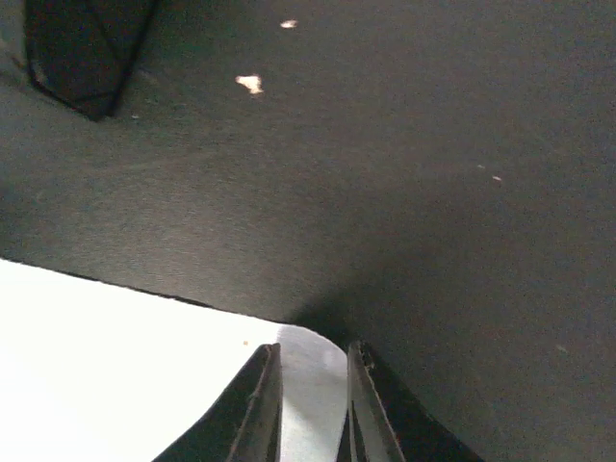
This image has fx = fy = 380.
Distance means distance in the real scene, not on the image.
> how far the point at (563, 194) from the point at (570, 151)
1.1 cm
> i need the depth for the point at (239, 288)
10.0 cm
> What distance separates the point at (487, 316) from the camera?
9.4 cm
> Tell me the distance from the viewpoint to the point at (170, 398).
10.3 cm
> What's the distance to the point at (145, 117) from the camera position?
10.2 cm
